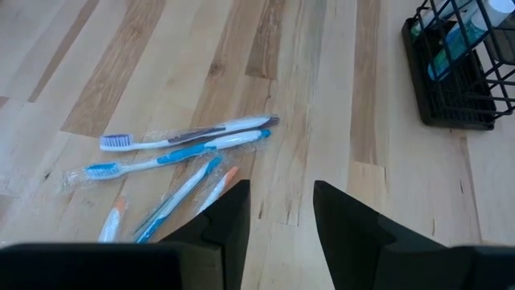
Which should a helper touch first if told to work through the objects from right to left in this photo, the toothbrush at pixel (102, 171) or the bottle at pixel (475, 31)? Format: JSON
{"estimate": "the bottle"}
If something were placed exactly halfway between the bottle at pixel (475, 31) and the toothbrush at pixel (102, 171), would it appear to the right of the bottle at pixel (475, 31)? Format: JSON
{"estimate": "no"}
Turn the image a quarter turn anticlockwise: which of the bottle at pixel (475, 31) or the toothbrush at pixel (102, 171) is then nearer the left-hand edge? Format: JSON
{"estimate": "the bottle"}
